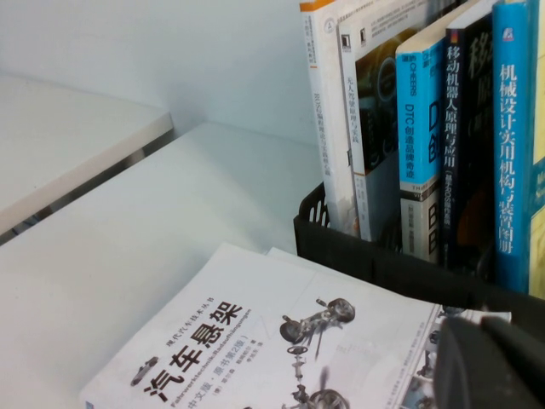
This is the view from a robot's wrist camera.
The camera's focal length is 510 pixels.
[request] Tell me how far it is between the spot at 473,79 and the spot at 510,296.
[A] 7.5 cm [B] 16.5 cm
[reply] B
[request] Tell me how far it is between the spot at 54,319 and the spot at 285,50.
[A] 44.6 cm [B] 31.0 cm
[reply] A
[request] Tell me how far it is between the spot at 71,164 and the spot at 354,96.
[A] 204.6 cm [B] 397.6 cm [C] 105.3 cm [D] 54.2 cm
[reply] D
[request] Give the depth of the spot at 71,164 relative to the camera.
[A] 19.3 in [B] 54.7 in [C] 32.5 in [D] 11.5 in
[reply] C
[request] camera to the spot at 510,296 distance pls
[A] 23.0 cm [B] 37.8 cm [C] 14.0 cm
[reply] B
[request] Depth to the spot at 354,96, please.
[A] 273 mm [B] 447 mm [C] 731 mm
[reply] B
